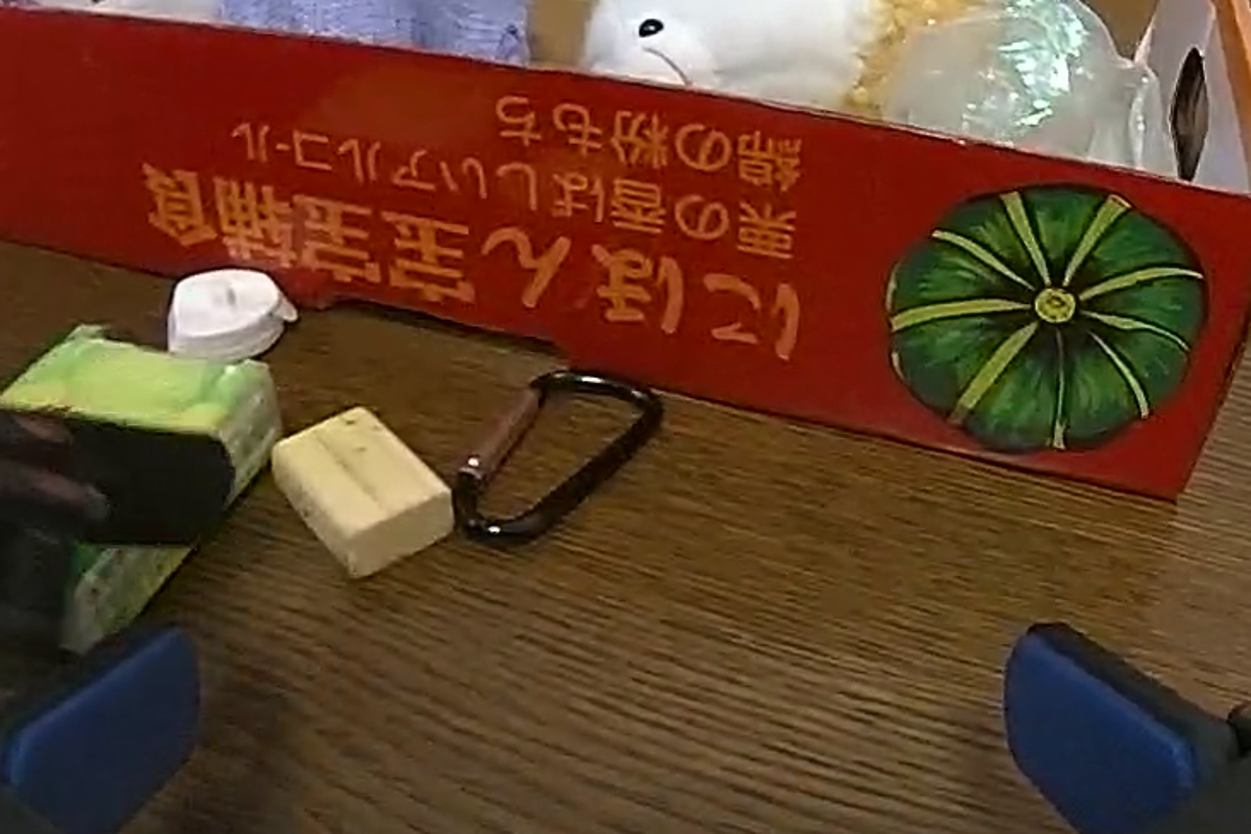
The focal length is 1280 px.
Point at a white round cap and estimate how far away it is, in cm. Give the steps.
Location: (226, 313)
Endpoints: (166, 316), (296, 316)
Size in pixels = 296 − 166 = 130 px
Real size ≈ 3.0 cm
Distance = focal length × real size / size in pixels = 1280 × 3.0 / 130 = 29.5 cm
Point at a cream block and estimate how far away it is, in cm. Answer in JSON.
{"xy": [361, 486], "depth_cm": 22.4}
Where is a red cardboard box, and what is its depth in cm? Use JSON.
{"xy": [588, 246], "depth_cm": 25.2}
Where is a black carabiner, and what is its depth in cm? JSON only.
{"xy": [557, 455], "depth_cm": 25.2}
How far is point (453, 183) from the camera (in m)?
0.253
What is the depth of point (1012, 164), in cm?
21.0
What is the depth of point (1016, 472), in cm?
24.8
